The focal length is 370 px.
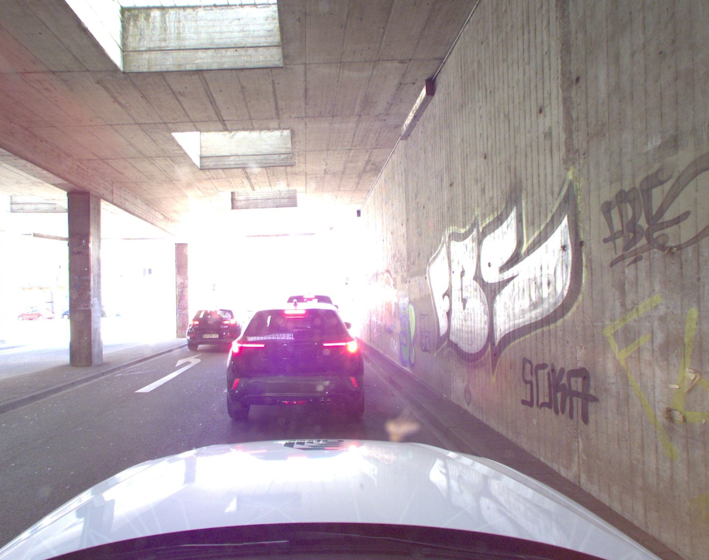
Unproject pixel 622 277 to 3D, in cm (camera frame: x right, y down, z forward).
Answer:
(171, 0, 263)

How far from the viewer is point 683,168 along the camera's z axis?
2266 millimetres

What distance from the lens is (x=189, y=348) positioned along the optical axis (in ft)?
38.2

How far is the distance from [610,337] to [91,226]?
9.59 metres

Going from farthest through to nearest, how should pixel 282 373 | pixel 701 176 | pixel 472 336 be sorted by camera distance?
pixel 472 336, pixel 282 373, pixel 701 176

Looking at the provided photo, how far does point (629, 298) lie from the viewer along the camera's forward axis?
8.46ft

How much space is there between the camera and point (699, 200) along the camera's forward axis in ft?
7.19

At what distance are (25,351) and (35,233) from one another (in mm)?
6272

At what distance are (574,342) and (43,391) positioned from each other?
291 inches

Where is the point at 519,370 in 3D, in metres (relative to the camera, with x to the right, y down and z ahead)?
(1.57, 0.88, 3.75)

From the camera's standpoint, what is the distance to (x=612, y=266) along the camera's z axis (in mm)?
2718

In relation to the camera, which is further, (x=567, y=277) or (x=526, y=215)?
(x=526, y=215)

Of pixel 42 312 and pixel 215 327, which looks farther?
pixel 42 312

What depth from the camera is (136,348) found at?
10.9 m

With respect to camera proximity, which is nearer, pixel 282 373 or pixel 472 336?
pixel 282 373

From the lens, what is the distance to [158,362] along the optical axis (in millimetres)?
8692

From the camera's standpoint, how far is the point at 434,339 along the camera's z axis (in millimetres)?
6089

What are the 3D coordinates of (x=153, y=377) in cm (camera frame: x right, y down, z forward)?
(-411, 198, 691)

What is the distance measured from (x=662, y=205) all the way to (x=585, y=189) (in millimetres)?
634

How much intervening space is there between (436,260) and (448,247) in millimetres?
545

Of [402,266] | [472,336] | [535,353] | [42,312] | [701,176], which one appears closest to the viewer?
[701,176]

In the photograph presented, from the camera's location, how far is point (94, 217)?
807 cm

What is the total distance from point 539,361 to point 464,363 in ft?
5.12
